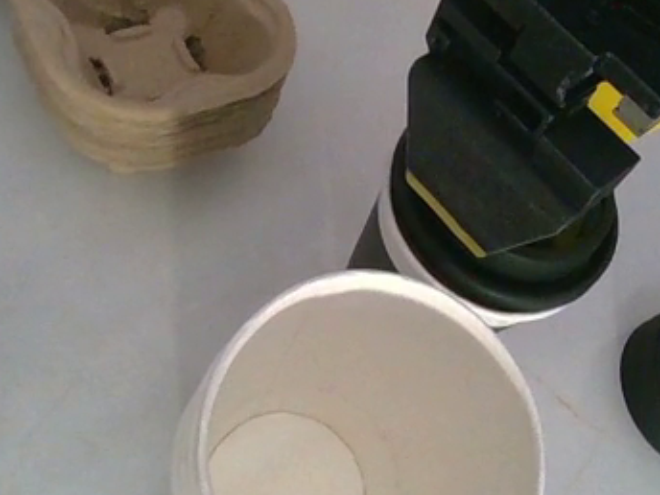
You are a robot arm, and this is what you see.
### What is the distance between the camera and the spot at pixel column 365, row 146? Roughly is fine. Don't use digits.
forty-two centimetres

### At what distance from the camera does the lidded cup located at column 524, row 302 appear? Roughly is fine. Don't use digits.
twenty-six centimetres

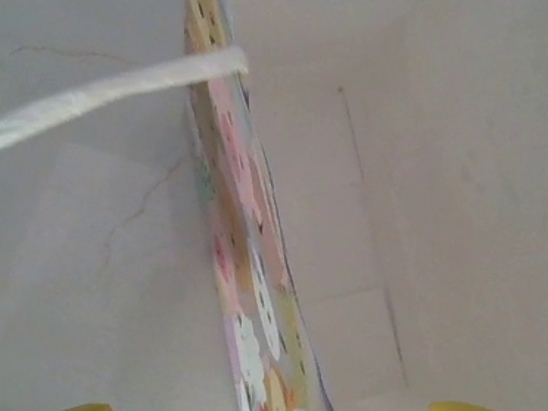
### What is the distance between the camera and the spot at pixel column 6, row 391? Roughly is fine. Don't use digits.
thirty-four centimetres

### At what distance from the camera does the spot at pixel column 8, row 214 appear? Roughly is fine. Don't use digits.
thirty-five centimetres

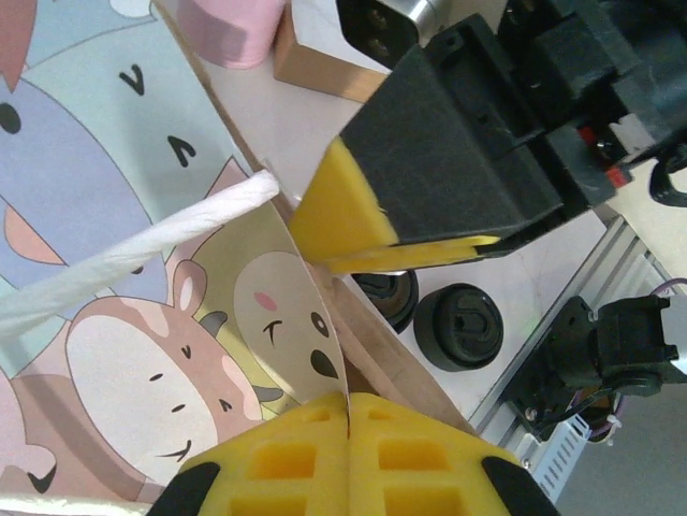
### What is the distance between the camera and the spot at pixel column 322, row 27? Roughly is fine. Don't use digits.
forty-nine centimetres

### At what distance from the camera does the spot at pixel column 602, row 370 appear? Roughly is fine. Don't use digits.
forty-two centimetres

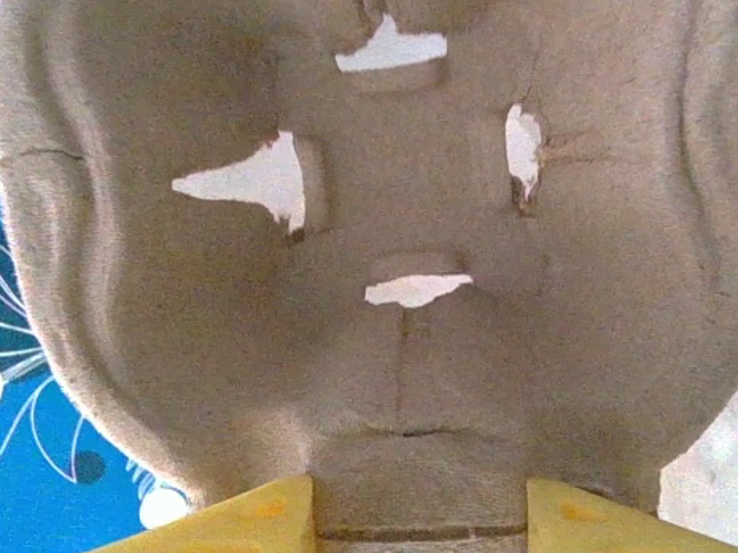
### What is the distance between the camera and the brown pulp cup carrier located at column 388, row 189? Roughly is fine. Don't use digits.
eleven centimetres

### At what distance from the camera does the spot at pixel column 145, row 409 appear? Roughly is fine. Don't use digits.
nine centimetres

